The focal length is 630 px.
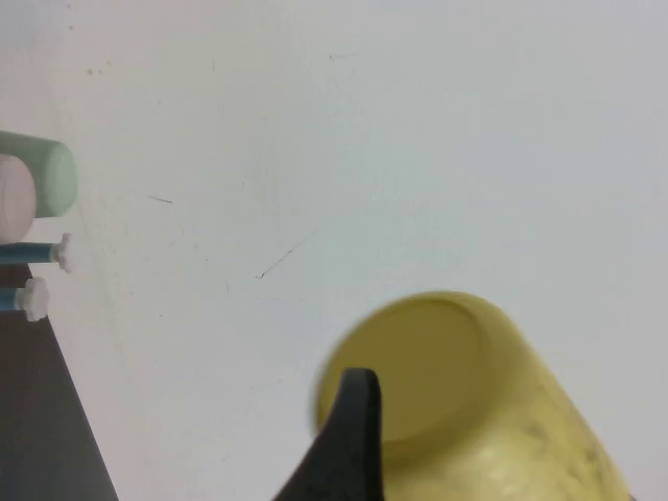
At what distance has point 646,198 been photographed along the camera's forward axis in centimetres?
70.4

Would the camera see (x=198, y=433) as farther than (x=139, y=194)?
Yes

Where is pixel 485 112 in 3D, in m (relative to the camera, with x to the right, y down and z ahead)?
(0.152, -0.148, 0.651)

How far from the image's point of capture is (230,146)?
0.678 metres

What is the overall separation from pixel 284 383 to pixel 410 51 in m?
0.469

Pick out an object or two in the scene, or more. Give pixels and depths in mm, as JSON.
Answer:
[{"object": "pale green cup", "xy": [46, 177], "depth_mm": 491}]

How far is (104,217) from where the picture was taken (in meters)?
0.727

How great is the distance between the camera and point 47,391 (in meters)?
0.803

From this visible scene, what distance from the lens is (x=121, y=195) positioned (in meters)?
0.711

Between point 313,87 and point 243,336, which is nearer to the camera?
point 313,87

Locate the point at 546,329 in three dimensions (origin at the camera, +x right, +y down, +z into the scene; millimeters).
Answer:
(267, 93, 812)

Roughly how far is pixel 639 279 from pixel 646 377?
16.6 centimetres

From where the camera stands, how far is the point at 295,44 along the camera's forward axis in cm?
61.5

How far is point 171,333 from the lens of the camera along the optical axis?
2.720ft

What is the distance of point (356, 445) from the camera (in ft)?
0.281

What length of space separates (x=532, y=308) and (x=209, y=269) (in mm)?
403

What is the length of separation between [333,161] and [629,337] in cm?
44.6

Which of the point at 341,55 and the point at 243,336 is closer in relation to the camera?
the point at 341,55
